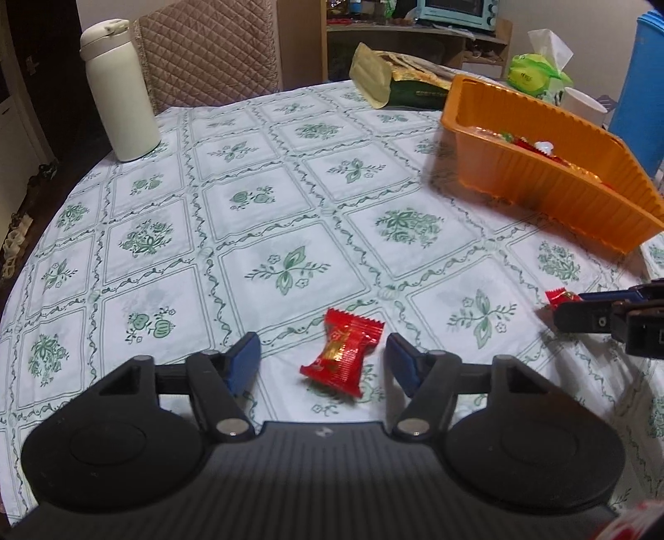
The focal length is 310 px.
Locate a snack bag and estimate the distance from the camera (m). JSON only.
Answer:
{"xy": [399, 79], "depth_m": 0.340}

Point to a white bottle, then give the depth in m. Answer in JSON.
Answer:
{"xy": [120, 92], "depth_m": 0.259}

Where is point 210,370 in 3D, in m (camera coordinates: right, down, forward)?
(-0.035, 0.033, 0.087)

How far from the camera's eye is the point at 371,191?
10.20 inches

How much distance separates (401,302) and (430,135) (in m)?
0.233

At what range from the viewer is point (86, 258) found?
0.219 metres

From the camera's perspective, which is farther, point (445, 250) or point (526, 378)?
point (445, 250)

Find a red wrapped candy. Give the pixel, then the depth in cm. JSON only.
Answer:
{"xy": [342, 359], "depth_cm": 14.6}

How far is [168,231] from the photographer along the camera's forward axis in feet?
0.769

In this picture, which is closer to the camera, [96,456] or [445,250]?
[96,456]

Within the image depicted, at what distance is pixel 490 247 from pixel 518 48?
1.338 metres

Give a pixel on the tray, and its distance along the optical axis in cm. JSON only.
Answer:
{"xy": [540, 183], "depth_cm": 21.2}

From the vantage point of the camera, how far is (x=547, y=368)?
5.94 inches

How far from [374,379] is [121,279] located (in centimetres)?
19.6

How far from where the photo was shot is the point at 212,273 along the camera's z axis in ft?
0.675

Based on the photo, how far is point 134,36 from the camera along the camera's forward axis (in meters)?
0.620

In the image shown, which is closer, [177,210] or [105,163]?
[177,210]

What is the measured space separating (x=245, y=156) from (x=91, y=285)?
19.5 centimetres

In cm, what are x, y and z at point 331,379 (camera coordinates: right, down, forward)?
(0.4, 5.6, 14.2)

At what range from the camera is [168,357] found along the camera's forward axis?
16.5 cm

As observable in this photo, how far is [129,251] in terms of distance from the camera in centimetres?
22.3
